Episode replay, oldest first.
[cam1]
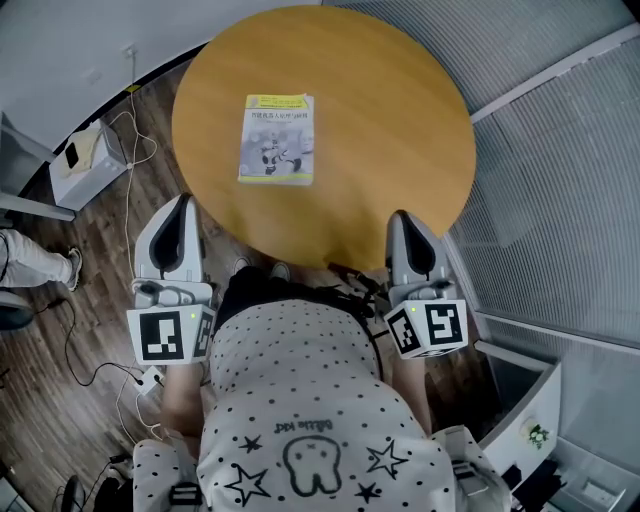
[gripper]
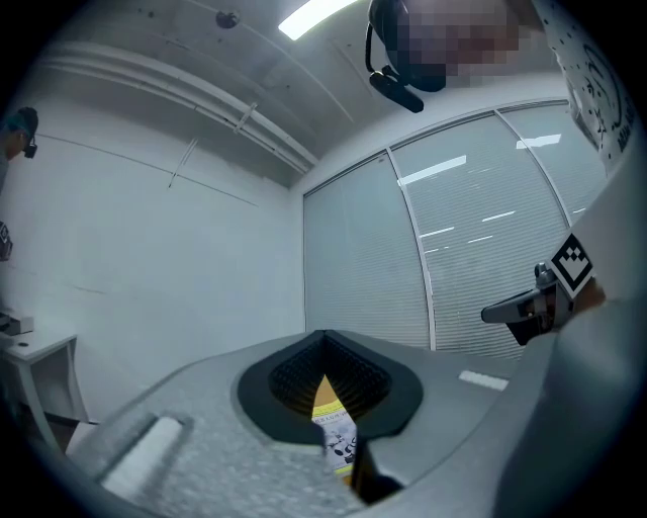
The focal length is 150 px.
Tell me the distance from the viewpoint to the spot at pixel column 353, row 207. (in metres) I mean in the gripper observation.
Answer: 1.37 m
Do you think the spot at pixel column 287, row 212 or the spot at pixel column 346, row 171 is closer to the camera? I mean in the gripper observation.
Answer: the spot at pixel column 346, row 171
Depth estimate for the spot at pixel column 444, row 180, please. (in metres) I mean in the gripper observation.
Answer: 0.87 m
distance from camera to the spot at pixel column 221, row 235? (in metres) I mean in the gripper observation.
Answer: 1.29 m
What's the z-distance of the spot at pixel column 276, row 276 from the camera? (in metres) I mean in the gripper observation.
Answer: 1.64 m
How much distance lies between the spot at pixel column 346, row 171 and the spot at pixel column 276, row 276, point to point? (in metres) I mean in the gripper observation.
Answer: 1.38 m
